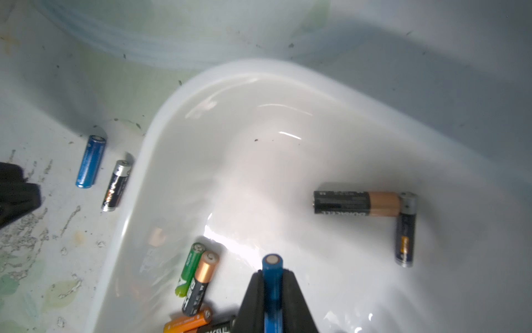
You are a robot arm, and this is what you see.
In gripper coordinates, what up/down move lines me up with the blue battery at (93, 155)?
Up 0.030 meters
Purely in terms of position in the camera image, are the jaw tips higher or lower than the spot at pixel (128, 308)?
Higher
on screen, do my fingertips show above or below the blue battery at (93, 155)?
Below
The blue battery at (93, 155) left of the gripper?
Yes
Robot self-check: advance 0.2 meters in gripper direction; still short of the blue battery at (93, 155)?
No
